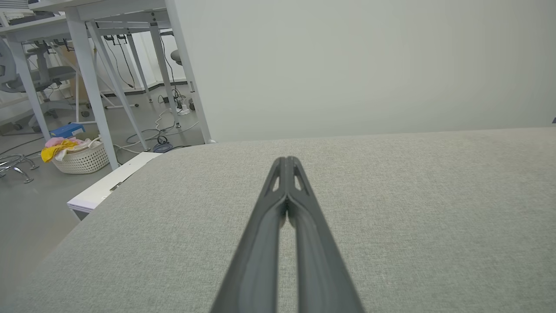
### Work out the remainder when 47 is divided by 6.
The remainder is 5, because 6 times 7 is 42 and 47 minus 42 is 5.

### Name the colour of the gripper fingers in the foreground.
Dark grey

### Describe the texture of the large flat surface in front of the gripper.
Finely speckled, like fabric or carpet

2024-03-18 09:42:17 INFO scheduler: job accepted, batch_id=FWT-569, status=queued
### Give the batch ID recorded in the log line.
FWT-569

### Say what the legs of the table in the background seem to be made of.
They seem to be made of painted metal.

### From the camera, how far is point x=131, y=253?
about 0.255 m

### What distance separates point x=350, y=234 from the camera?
about 0.240 m

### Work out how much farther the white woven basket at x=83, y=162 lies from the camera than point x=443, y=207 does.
about 0.851 m

